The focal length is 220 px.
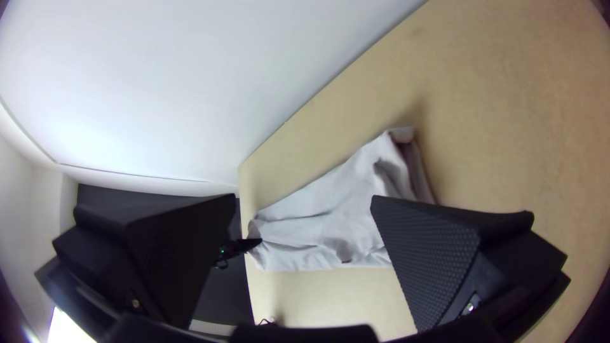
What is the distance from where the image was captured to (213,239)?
3.19 inches

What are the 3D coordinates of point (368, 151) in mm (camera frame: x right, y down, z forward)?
(100, 10, 327)

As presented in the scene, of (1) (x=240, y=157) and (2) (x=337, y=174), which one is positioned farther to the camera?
(1) (x=240, y=157)

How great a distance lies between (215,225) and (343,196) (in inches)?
13.08

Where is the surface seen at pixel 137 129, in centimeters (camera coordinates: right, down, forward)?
(-56.9, -5.2, 58.8)

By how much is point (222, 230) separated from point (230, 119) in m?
0.579

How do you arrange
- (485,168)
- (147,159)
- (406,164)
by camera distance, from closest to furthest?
(485,168) < (406,164) < (147,159)

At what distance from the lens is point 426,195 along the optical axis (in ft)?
0.813

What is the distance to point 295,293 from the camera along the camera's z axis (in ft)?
1.595

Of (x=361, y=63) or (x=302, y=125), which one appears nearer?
(x=361, y=63)

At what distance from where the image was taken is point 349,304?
1.086 feet

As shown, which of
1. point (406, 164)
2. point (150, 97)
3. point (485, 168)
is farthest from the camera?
point (150, 97)

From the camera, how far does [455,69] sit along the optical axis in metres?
0.228

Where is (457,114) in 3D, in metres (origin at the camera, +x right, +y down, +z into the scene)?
(0.197, -0.040, 0.227)

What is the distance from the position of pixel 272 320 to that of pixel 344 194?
1.954 ft

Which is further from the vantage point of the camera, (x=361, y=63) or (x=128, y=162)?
(x=128, y=162)

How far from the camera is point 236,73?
1.472ft

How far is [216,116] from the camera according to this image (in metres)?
0.600

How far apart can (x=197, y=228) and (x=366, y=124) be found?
33.7cm

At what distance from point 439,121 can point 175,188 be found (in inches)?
66.39

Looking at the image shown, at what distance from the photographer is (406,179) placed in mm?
262

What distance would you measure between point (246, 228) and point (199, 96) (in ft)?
1.895

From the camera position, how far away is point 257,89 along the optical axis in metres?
0.511
